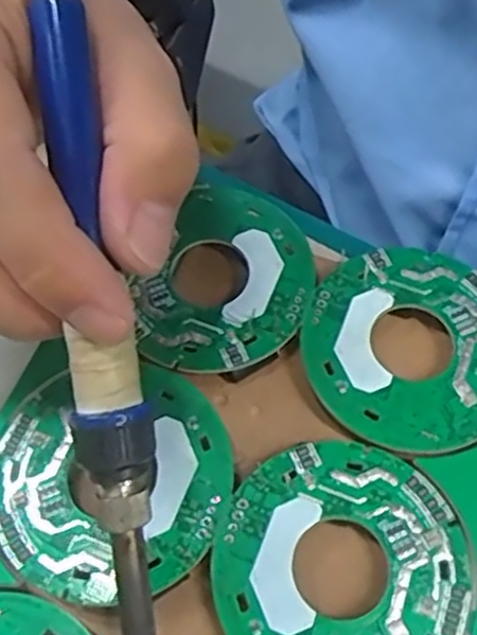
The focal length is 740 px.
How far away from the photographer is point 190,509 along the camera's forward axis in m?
0.212

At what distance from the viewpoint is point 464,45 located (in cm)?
29.0

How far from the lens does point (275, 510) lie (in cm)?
21.2

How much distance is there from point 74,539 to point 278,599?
0.058 meters

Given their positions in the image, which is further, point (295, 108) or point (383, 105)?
point (295, 108)

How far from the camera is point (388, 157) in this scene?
344mm

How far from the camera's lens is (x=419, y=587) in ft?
0.665

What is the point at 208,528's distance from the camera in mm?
210

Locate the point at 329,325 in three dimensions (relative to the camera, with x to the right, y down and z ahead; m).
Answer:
(0.029, 0.003, 0.238)

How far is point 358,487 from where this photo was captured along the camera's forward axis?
0.704 ft

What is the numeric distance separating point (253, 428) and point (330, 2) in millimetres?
194

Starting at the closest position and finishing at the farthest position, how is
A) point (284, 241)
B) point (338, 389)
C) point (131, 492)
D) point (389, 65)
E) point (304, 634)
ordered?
point (131, 492), point (304, 634), point (338, 389), point (284, 241), point (389, 65)

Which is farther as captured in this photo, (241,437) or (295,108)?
(295,108)

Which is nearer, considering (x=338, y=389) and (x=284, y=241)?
(x=338, y=389)

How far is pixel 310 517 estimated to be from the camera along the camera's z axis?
21.1 centimetres

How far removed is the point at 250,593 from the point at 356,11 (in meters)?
0.239

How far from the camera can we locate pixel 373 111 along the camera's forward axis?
0.338m

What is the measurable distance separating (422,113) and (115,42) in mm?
177

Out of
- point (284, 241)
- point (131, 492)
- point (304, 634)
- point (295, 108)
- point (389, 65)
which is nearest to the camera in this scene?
point (131, 492)

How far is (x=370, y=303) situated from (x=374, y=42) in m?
0.141

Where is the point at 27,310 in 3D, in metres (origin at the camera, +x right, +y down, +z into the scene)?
(-0.050, -0.002, 0.175)

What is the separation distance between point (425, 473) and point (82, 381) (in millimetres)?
105

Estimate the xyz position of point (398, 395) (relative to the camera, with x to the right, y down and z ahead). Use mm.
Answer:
(49, 24, 227)
